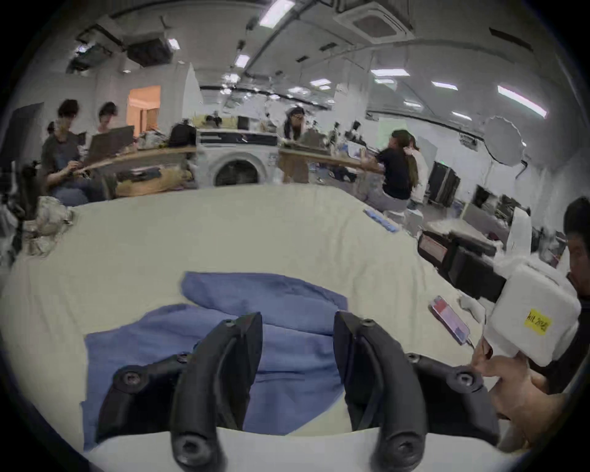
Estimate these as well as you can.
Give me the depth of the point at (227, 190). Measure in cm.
78.6 cm
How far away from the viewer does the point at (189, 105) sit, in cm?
416.5 cm
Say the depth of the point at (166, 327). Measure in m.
0.214 m
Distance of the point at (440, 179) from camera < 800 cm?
yes
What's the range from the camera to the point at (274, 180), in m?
1.338 m
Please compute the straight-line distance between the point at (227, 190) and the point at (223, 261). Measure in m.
0.511 m
